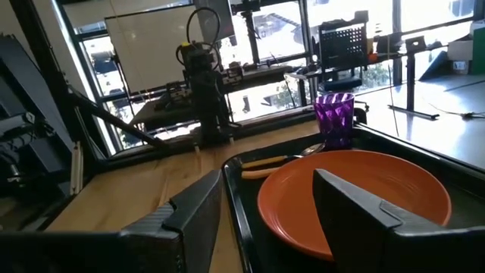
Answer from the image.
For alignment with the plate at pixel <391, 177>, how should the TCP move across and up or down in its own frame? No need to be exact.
Shift 22 cm right and 14 cm down.
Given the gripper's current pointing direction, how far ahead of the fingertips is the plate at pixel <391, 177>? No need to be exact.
That'd be 25 cm.
